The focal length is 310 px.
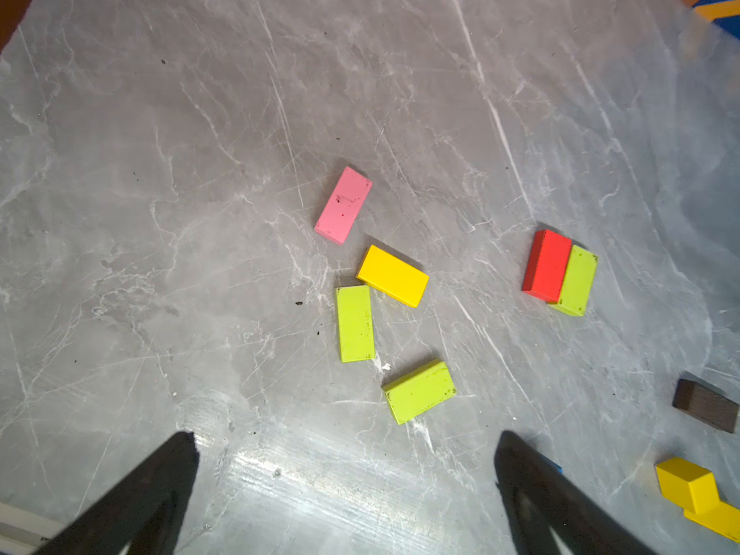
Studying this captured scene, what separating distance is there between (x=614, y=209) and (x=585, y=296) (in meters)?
0.107

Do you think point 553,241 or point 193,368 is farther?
point 553,241

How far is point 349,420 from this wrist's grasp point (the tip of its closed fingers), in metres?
0.198

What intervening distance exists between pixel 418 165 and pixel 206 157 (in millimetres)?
198

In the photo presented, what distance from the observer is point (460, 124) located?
1.059ft

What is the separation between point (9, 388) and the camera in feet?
0.728

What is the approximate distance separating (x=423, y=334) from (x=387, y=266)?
2.82 inches

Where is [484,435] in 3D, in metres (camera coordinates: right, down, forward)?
(0.108, 0.140, 0.308)

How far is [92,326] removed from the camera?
237mm

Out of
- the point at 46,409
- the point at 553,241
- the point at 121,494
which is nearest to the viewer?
the point at 121,494

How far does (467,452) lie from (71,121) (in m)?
0.444

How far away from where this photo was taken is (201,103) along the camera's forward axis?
266mm

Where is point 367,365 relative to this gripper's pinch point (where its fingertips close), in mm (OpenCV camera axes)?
(5, 25, 192)

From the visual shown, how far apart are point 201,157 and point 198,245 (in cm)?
7.4

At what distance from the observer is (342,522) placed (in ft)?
0.896

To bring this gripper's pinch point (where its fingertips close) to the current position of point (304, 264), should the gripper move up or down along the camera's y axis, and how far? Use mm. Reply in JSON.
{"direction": "up", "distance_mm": 60}

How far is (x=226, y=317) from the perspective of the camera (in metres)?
0.261

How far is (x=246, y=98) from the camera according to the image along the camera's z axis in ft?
0.904

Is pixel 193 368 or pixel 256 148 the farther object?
pixel 256 148

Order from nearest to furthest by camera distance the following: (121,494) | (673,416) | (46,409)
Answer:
(121,494) → (46,409) → (673,416)

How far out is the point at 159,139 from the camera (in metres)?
0.256

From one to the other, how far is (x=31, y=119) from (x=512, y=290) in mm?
452

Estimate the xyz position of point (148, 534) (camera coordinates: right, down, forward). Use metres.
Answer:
(-0.055, 0.060, 0.074)

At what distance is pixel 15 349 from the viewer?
0.735 ft

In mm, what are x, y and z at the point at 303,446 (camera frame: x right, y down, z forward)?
(-59, 137, 269)

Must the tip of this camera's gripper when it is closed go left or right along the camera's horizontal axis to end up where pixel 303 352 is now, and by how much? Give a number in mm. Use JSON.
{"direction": "left", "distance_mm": 52}

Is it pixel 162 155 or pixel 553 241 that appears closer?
pixel 162 155
